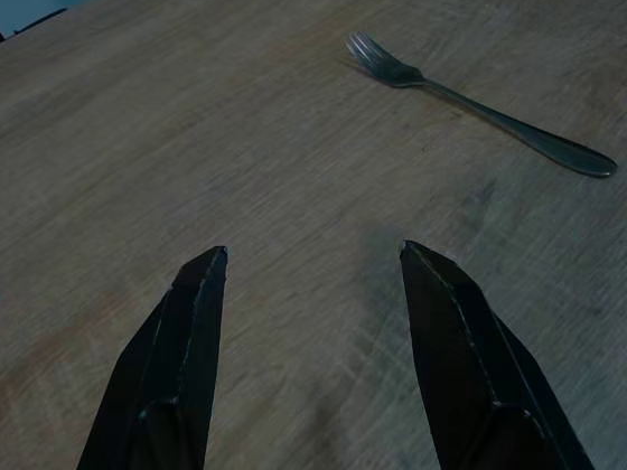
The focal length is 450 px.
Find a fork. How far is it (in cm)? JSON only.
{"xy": [392, 72], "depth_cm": 28.9}
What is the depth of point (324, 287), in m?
0.205
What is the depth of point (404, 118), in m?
0.265
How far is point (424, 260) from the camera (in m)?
0.098
